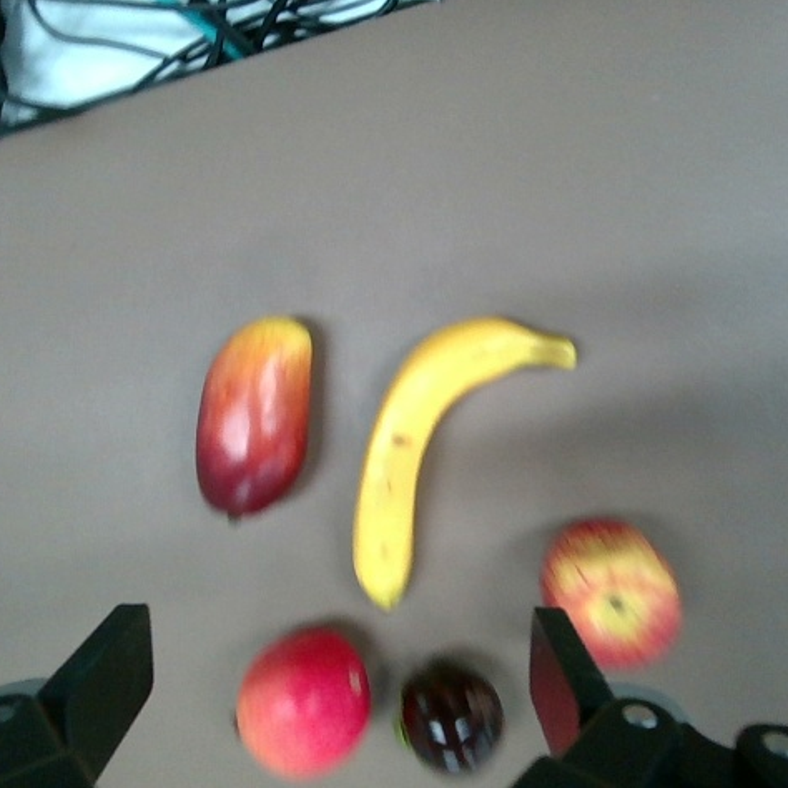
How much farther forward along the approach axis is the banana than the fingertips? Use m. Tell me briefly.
0.205 m along the approach axis.
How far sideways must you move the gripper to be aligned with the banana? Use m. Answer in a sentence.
It's 0.031 m to the right.
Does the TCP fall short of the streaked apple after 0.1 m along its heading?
Yes.
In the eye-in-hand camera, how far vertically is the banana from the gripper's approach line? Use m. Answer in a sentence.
Nudge it 0.009 m up.
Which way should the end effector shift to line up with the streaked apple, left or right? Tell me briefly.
Hmm, right.
